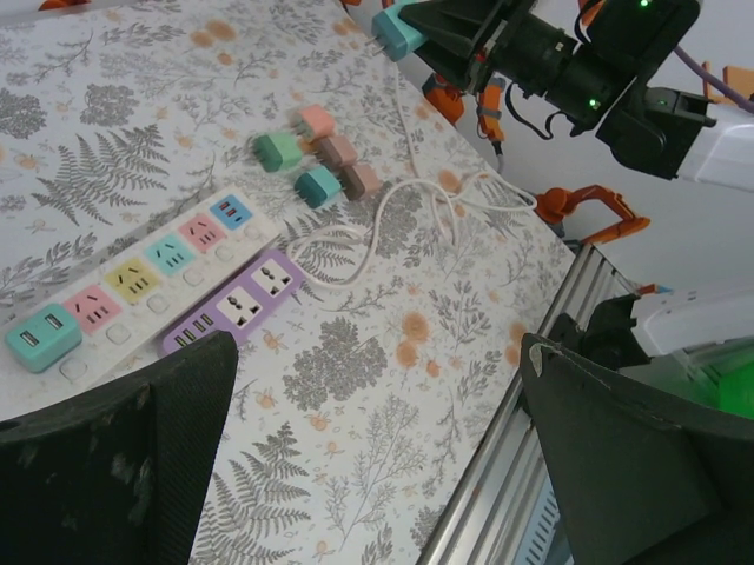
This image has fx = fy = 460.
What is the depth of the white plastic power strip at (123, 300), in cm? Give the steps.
Physical size ~ 8.1 cm
Edge pixels: (101, 265), (148, 340)
Size in the image = sqrt((148 - 101)**2 + (340 - 265)**2) = 89 px
Depth = focal length * physical size / size in the image = 460 * 8.1 / 89 = 41.9 cm
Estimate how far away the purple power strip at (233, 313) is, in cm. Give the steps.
Physical size ~ 5.1 cm
Edge pixels: (216, 292), (249, 333)
Size in the image = sqrt((249 - 216)**2 + (333 - 292)**2) = 53 px
Depth = focal length * physical size / size in the image = 460 * 5.1 / 53 = 44.3 cm
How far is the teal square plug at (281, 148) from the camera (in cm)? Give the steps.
Physical size ~ 5.2 cm
Edge pixels: (259, 160), (296, 142)
Size in the image = sqrt((296 - 259)**2 + (160 - 142)**2) = 41 px
Depth = focal length * physical size / size in the image = 460 * 5.2 / 41 = 58.3 cm
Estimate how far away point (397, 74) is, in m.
0.81
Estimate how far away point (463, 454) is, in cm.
53.3
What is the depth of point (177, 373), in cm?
10.7
